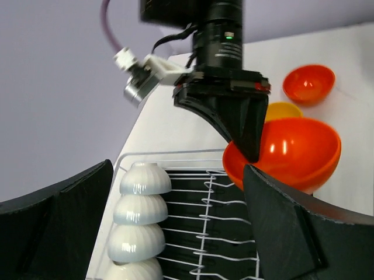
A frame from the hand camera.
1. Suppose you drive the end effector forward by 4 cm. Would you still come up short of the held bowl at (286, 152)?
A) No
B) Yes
B
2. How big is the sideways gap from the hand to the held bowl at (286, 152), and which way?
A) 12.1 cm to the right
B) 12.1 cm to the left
A
